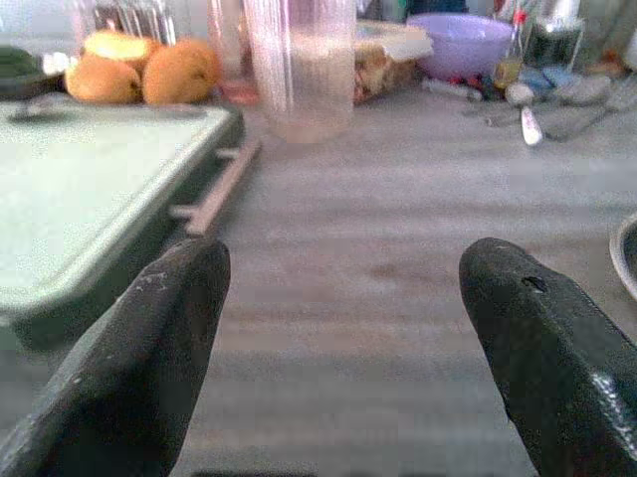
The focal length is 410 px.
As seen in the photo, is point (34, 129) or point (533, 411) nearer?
point (533, 411)

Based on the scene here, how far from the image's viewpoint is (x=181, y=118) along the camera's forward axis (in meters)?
0.358

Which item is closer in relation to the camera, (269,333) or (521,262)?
(521,262)

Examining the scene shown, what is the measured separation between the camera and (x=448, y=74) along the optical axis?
493mm

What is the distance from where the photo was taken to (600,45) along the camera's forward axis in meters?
0.586

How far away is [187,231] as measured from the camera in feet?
0.746

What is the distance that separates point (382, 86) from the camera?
445mm

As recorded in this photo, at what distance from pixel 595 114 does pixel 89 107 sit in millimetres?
497

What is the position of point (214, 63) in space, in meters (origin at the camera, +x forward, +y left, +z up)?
(0.459, 0.122, 0.197)

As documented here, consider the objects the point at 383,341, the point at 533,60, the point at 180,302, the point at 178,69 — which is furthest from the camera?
the point at 533,60

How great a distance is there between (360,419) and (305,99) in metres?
0.269

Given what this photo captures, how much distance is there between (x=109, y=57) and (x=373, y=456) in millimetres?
487

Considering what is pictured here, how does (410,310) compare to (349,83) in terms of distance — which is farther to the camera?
(349,83)

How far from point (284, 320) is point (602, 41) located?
666mm

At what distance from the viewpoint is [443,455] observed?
13.8 centimetres

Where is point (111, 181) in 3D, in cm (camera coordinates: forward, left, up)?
(26.2, 13.6, 3.6)

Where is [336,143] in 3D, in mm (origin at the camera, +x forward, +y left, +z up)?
(355, -13, 82)

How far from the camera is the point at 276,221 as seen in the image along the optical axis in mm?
257

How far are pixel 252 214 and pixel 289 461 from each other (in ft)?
0.523

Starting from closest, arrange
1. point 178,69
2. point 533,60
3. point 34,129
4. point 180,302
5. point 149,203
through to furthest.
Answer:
point 180,302 < point 149,203 < point 34,129 < point 178,69 < point 533,60

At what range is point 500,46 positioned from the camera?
0.463 m

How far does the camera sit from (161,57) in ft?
1.379

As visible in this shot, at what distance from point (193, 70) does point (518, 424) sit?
45.4 cm
